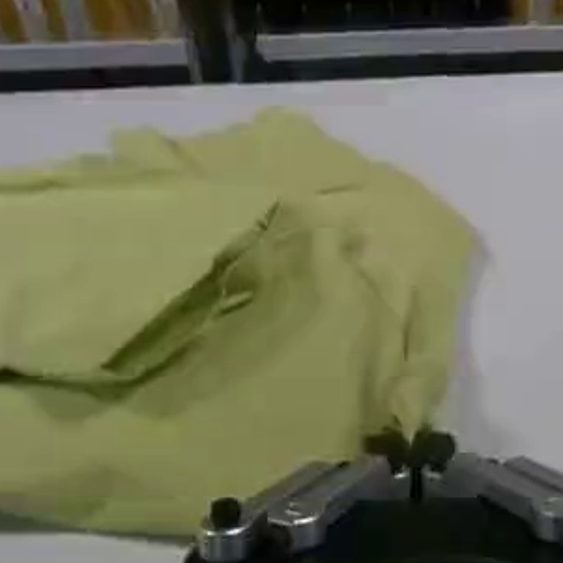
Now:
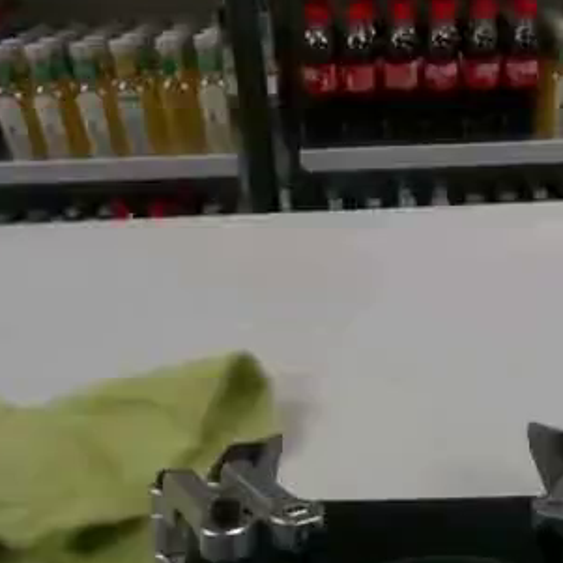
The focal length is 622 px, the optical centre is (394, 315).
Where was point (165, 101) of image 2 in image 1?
out of view
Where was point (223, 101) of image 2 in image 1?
out of view
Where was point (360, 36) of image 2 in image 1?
out of view
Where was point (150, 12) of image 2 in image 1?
out of view
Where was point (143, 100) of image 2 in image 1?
out of view
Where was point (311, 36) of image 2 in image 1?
out of view
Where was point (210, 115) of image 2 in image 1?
out of view
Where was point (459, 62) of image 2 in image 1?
out of view
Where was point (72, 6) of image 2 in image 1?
out of view
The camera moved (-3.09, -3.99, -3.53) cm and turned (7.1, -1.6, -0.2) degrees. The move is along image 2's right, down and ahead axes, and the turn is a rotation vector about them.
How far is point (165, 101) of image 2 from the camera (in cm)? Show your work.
Same point in image 1: out of view, so can't triangulate
Depth ≈ 111.0 cm
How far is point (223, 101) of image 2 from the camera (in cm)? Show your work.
Same point in image 1: out of view, so can't triangulate
Depth ≈ 110.8 cm
